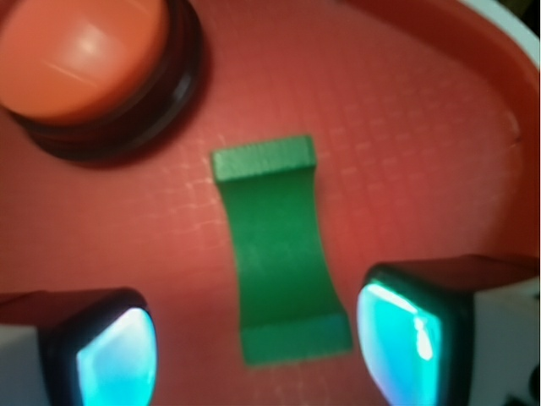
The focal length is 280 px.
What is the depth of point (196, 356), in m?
0.104
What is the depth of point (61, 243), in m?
0.113
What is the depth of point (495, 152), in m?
0.104
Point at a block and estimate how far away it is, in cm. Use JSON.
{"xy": [278, 255], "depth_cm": 9.3}
